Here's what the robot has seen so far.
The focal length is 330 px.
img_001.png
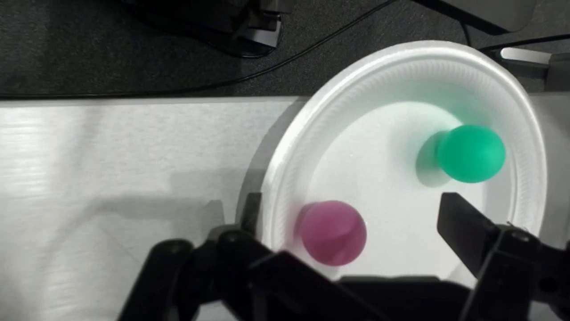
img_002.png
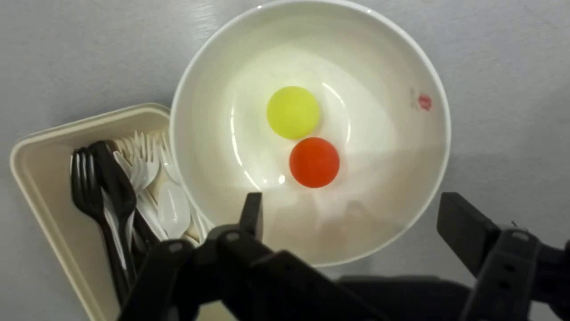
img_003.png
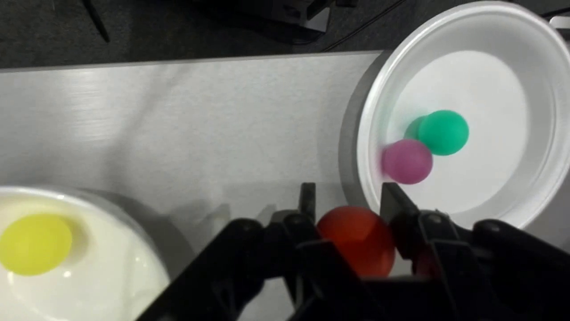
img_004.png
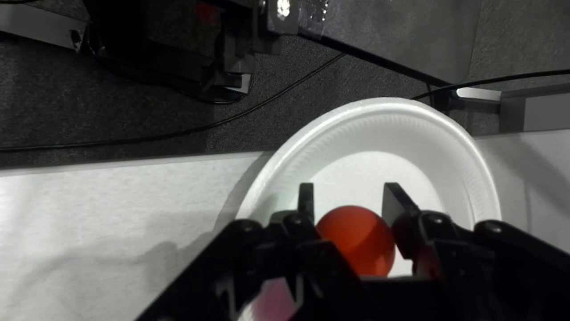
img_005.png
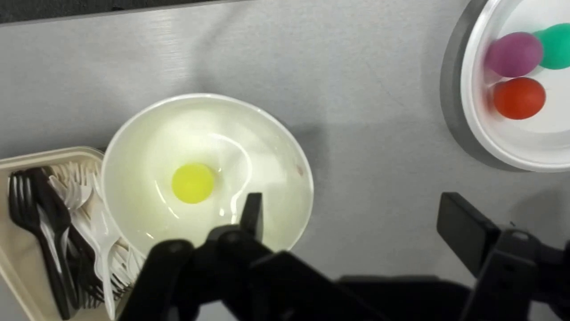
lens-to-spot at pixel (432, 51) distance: 12 in
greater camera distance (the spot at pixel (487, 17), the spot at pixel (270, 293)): the spot at pixel (487, 17)
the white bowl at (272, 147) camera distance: 13 in
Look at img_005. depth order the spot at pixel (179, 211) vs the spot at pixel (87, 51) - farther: the spot at pixel (179, 211)
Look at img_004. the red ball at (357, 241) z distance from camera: 6 in
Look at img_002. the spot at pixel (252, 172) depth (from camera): 11 in
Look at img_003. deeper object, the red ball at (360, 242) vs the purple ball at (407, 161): the purple ball
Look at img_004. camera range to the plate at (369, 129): 9 in
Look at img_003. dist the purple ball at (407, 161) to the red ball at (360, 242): 6 in
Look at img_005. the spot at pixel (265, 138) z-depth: 13 in
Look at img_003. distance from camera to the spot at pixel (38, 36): 35 in
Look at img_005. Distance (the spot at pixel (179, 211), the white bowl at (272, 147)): 5 in
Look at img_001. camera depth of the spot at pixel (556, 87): 41 in
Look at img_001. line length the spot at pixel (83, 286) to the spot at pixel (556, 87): 53 in
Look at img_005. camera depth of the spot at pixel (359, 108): 13 in
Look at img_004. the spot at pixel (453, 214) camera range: 10 in
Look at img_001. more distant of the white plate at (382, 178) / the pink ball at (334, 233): the white plate
